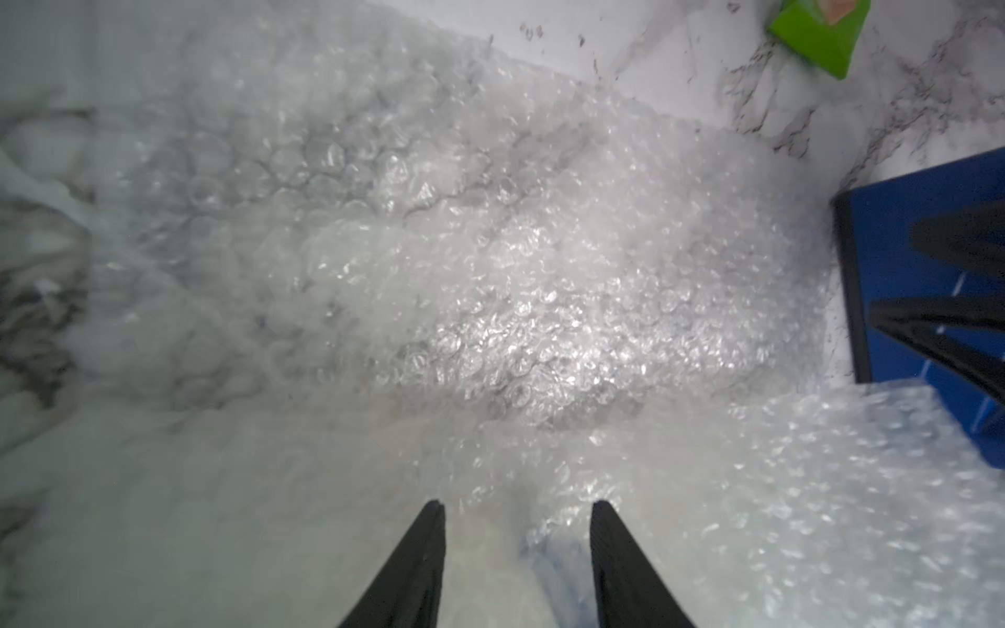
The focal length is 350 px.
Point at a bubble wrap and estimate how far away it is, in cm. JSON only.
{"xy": [427, 216], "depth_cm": 12.0}
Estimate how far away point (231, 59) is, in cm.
10.0
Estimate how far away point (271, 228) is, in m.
0.104
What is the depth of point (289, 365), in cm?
10.6
